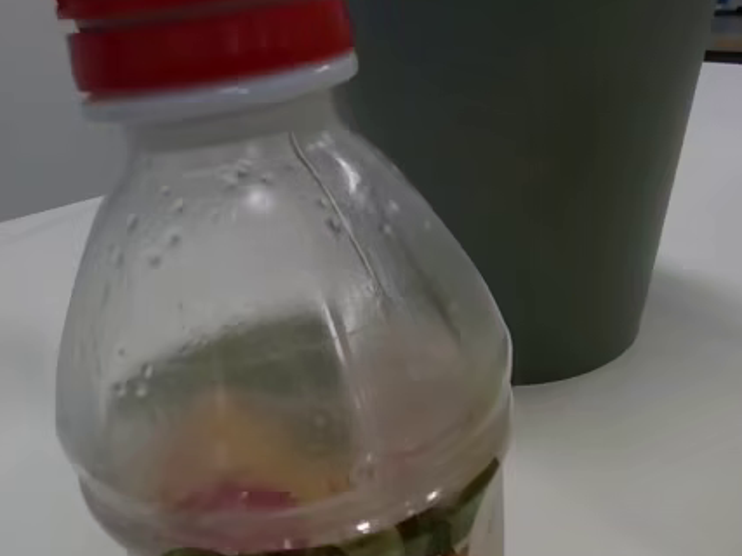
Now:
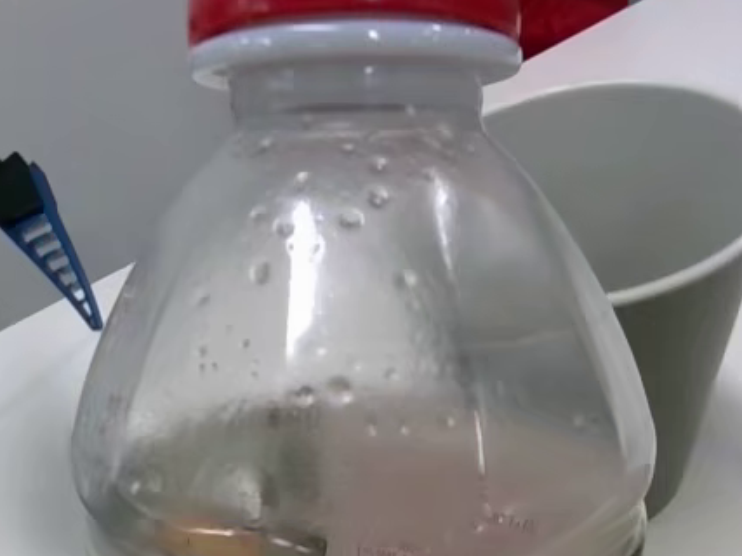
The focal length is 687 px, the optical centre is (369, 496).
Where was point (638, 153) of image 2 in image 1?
out of view
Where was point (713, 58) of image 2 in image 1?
hidden
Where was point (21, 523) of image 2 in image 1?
out of view
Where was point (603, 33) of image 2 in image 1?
hidden
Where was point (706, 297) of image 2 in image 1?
out of view
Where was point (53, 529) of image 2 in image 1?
out of view
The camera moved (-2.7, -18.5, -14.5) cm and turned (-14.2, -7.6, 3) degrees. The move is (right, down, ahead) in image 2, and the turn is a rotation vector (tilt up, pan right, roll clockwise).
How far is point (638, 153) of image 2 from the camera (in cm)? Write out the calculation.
Same point in image 1: out of view, so can't triangulate
Depth by eye ≈ 41.0 cm
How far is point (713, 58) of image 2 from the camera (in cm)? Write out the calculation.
Same point in image 1: hidden, so can't triangulate
Depth by eye ≈ 80.9 cm
